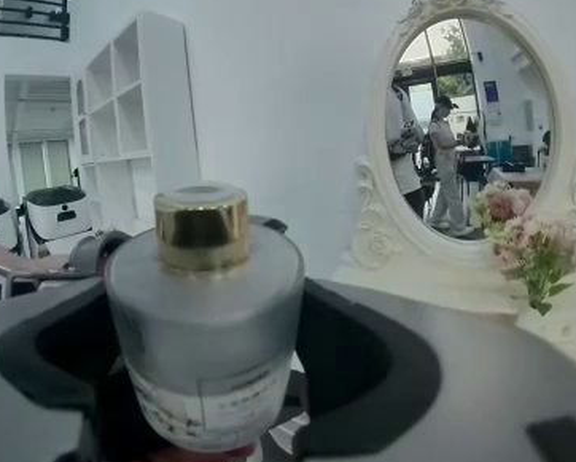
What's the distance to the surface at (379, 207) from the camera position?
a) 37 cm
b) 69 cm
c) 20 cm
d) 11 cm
b) 69 cm

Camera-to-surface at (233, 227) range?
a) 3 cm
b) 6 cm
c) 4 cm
b) 6 cm

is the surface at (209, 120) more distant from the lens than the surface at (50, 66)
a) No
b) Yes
a) No

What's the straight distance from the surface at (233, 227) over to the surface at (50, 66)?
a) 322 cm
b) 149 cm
a) 322 cm

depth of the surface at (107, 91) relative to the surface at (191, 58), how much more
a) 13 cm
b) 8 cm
a) 13 cm

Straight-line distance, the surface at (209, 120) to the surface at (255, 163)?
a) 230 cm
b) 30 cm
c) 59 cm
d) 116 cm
b) 30 cm

